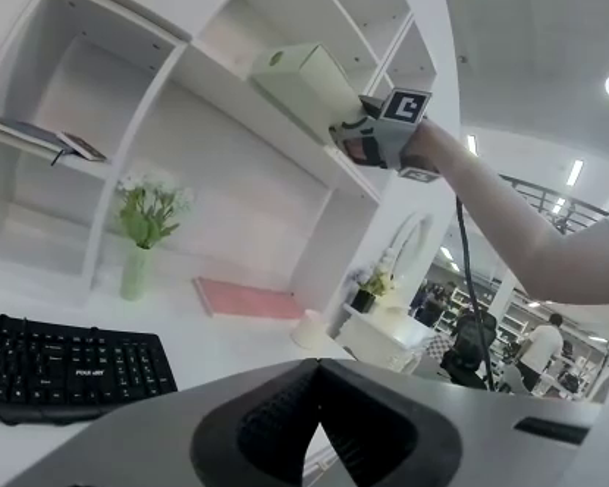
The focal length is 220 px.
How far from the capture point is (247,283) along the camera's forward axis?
0.811 m

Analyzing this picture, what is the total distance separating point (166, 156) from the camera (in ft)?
1.689

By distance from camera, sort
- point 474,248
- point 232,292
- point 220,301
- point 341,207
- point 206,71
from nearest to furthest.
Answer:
point 206,71 < point 220,301 < point 232,292 < point 341,207 < point 474,248

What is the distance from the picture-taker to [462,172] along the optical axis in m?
0.243

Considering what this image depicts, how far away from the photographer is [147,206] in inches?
15.88

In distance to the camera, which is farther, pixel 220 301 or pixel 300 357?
pixel 220 301

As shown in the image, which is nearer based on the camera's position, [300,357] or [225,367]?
[225,367]

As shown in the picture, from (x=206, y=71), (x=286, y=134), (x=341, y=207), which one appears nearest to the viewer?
(x=206, y=71)

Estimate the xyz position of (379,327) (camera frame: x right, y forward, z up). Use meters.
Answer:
(0.414, 1.141, -0.471)

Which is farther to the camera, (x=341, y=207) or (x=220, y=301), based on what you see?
(x=341, y=207)

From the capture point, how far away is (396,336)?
3.654 feet

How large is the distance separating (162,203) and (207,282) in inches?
13.31

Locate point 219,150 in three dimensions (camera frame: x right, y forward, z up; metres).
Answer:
(-0.244, 0.594, 0.267)

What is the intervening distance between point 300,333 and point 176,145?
61.0 cm

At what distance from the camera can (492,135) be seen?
326.4cm

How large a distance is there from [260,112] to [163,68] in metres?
0.229

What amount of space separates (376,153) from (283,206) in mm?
539

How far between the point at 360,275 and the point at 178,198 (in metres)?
1.001

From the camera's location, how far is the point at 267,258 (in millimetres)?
834

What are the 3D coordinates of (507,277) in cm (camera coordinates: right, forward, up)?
(343.6, 290.5, -56.3)

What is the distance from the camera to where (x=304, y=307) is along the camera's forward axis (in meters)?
0.855

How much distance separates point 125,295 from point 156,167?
324mm

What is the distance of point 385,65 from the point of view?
529mm
